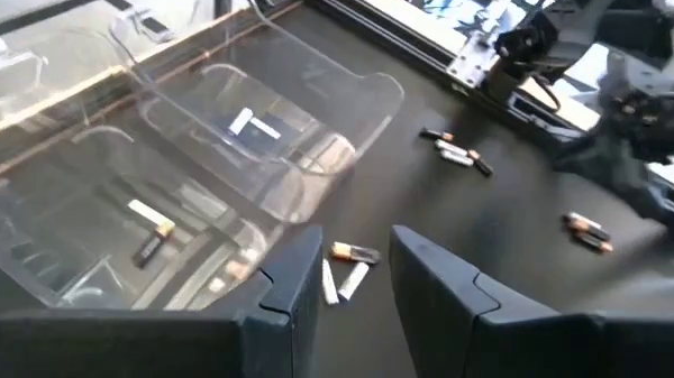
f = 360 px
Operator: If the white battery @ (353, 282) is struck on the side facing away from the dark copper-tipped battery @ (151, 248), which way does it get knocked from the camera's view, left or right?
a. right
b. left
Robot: b. left
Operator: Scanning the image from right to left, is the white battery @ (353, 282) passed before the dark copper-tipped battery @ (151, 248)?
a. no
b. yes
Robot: b. yes
